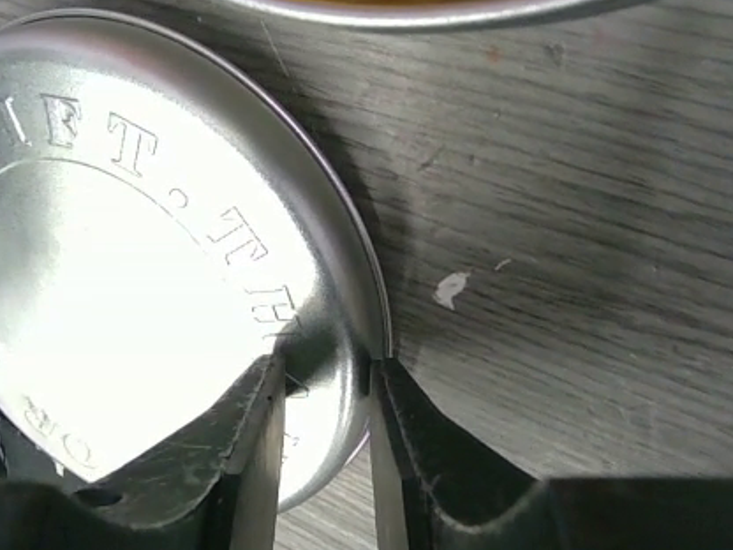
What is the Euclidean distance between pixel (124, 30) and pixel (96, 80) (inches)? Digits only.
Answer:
0.5
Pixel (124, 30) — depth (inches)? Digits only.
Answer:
5.6
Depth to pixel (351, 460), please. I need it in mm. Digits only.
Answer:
178
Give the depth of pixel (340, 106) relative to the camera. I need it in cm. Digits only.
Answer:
13.9
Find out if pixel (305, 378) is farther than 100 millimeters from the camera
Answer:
yes
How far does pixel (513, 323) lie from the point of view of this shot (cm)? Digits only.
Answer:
14.0
